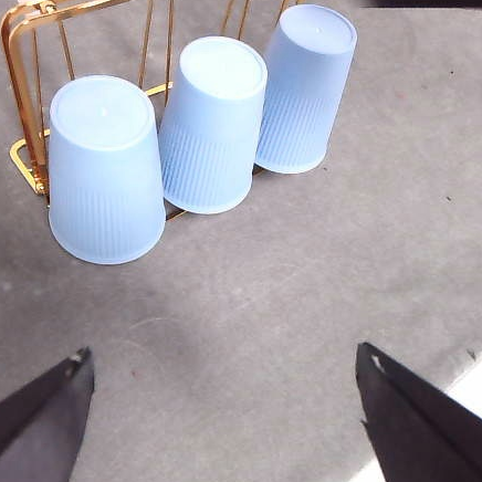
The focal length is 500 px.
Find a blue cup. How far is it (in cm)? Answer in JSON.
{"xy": [312, 43], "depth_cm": 34.0}
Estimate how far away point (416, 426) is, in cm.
8.9
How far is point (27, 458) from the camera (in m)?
0.090
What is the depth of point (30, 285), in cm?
37.9
